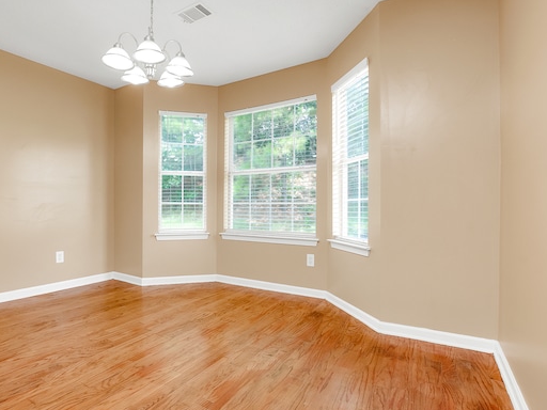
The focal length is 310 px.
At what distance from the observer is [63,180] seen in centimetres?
367

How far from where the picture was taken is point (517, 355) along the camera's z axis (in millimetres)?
1763

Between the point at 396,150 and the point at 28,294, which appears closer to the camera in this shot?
the point at 396,150

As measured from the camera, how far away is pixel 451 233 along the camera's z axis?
7.75 feet

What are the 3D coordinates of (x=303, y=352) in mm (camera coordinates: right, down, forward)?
(206, 1043, 2203)

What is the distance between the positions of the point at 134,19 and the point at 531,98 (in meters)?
2.89

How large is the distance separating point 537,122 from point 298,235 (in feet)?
8.08

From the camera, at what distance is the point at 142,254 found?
3.86 metres

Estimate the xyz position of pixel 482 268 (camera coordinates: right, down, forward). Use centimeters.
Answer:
(145, 45, 229)

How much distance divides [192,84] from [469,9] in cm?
301

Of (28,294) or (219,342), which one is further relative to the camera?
(28,294)

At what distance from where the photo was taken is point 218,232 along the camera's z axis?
4136 millimetres

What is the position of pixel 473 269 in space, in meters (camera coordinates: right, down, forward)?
(1.41, 0.46, 2.31)

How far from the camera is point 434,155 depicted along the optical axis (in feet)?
7.92

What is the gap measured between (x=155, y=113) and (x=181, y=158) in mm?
648

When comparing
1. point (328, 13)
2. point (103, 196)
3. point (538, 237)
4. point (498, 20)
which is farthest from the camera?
point (103, 196)

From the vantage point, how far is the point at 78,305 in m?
3.05

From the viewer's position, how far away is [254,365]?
1999 mm

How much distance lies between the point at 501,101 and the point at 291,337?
222 centimetres

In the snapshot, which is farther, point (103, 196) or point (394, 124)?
point (103, 196)

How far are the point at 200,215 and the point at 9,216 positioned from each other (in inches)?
82.3

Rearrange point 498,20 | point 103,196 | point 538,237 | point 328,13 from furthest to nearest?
point 103,196 → point 328,13 → point 498,20 → point 538,237

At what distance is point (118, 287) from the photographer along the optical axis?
3.74 metres
